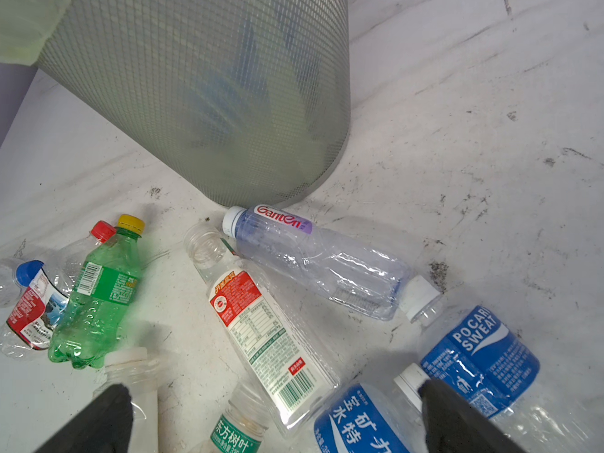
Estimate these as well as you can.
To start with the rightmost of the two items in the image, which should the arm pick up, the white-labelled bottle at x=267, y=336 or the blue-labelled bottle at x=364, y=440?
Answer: the blue-labelled bottle
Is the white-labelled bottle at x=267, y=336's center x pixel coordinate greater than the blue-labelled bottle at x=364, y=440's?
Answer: no
